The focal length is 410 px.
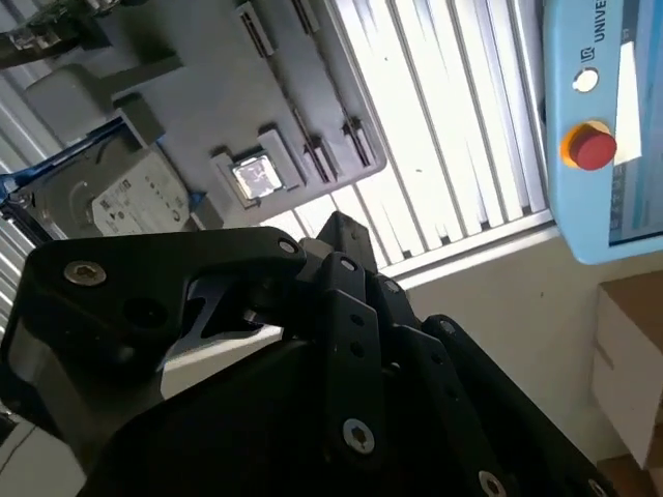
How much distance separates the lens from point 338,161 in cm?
35.0

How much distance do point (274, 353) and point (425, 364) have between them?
0.032 meters

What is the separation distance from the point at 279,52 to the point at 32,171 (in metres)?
0.183

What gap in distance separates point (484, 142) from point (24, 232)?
33.7 cm

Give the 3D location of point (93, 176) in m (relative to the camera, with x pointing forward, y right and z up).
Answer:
(0.264, -0.154, 0.046)

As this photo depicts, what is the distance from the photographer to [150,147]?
33.0 cm

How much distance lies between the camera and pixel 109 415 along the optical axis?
2.50 inches

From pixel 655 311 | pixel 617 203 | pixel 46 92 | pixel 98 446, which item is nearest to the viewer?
pixel 98 446

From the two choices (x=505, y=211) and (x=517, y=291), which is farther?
(x=517, y=291)

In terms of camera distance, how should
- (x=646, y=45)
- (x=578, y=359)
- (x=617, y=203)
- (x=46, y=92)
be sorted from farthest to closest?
(x=578, y=359)
(x=617, y=203)
(x=646, y=45)
(x=46, y=92)

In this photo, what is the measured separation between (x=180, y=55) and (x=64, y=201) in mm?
146

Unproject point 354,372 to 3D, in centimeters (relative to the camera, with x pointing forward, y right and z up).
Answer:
(7.6, 0.4, -2.3)

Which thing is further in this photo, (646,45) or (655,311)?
(655,311)

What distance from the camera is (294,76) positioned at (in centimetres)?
31.6

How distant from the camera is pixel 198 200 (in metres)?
0.359

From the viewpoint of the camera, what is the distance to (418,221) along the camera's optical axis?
0.393 meters

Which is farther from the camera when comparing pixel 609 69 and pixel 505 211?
pixel 505 211

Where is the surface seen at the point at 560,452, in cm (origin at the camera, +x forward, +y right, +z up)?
(8.2, 4.7, -4.2)

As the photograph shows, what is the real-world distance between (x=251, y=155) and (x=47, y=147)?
183mm

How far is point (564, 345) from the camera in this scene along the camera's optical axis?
1.414m

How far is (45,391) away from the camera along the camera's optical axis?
0.068m

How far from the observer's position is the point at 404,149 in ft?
1.165

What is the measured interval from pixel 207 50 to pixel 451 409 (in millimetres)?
314
